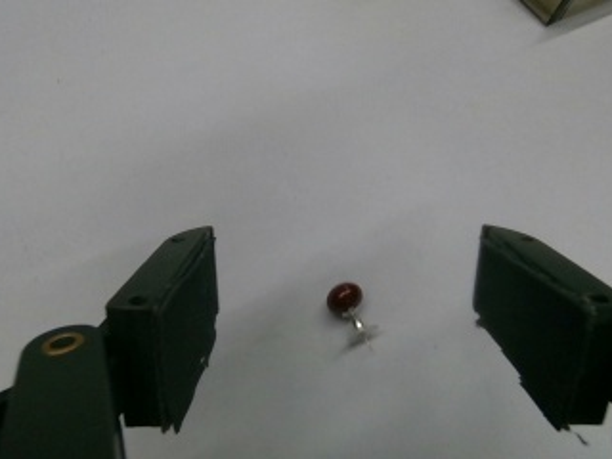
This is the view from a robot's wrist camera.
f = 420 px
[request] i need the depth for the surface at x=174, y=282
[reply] around 7.4 cm
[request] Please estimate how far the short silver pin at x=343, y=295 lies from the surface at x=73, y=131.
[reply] around 12.6 cm
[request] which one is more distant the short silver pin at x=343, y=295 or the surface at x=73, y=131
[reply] the surface at x=73, y=131
